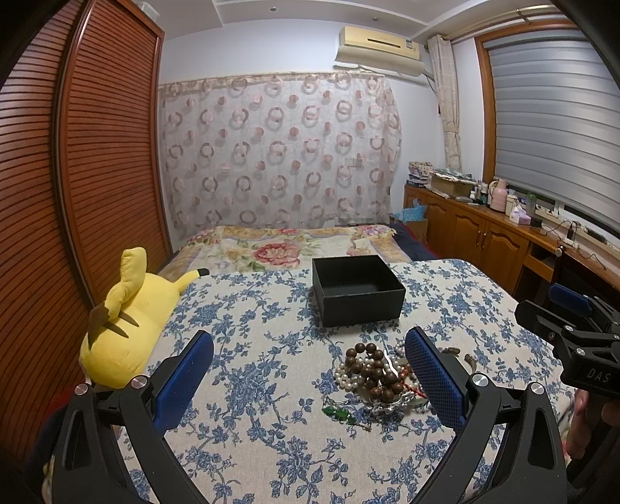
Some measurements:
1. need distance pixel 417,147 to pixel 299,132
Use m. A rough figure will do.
1.2 meters.
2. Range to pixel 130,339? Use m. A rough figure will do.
0.4 meters.
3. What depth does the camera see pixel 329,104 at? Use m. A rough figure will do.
1.8 meters.
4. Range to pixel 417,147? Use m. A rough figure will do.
2.1 meters.
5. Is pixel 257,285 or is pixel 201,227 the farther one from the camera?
Pixel 201,227.
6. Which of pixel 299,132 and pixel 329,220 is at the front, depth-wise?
Pixel 299,132.
